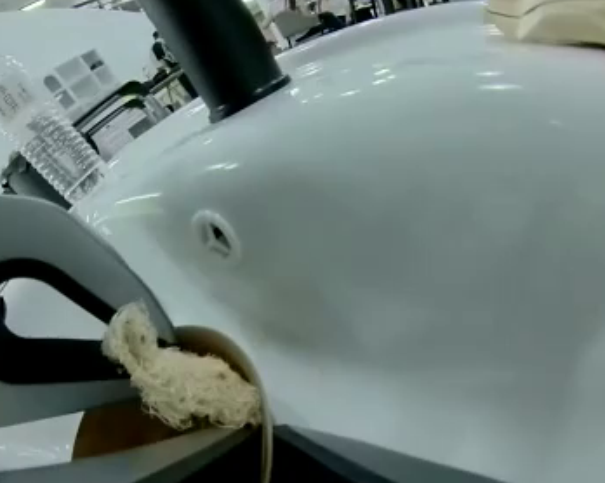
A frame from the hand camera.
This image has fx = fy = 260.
Measure the straight-line distance from the point at <39, 245> to the point at <405, 348>.
A: 3.7 cm
B: 7.2 cm
C: 13.9 cm
Answer:
C
Nearer to camera: the point at <409, 412>, or the point at <178, 197>?
A: the point at <409, 412>
B: the point at <178, 197>
Answer:
A
Could you figure out which of the point at <477, 270> and the point at <185, 162> is farther away?
A: the point at <185, 162>
B: the point at <477, 270>
Answer:
A
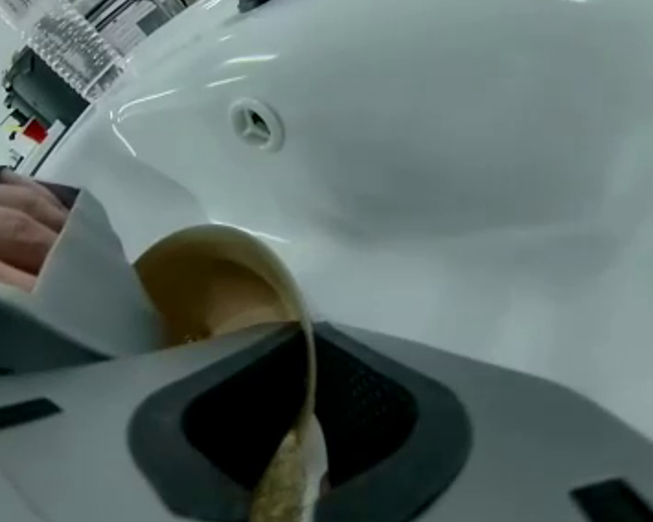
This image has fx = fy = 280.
Measure the straight-line distance from the point at <429, 190> to the point at <107, 74>.
A: 19.9 cm
B: 60.3 cm
C: 11.5 cm
D: 34.7 cm
Answer:
D
Nearer to camera: the point at <256, 8>, or the point at <107, 74>?
A: the point at <107, 74>
B: the point at <256, 8>
Answer:
B
Could you figure out which of the point at <392, 188> and the point at <528, 144> is farther away?
A: the point at <392, 188>
B: the point at <528, 144>
Answer:
A
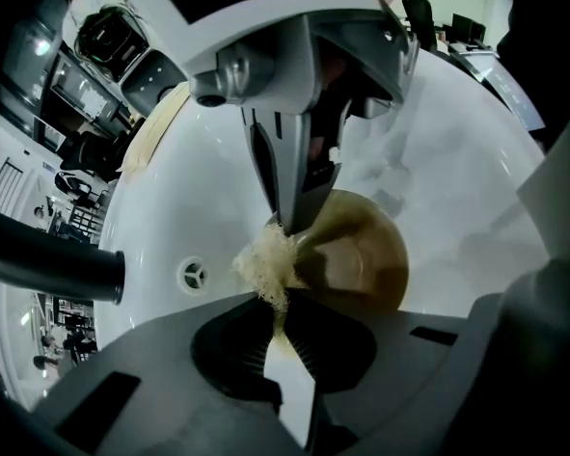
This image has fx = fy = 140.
Measure the straight-line distance from the point at <254, 132> to the point at <193, 269>.
A: 10.7 cm
B: 5.2 cm
Answer:
A
Nearer to camera: the point at <230, 292>, or the point at <148, 242>?
A: the point at <230, 292>
B: the point at <148, 242>
Answer:
B
Could you figure out which of the point at <273, 200> and the point at <254, 132> is farther away?
A: the point at <273, 200>
B: the point at <254, 132>
Answer:
A
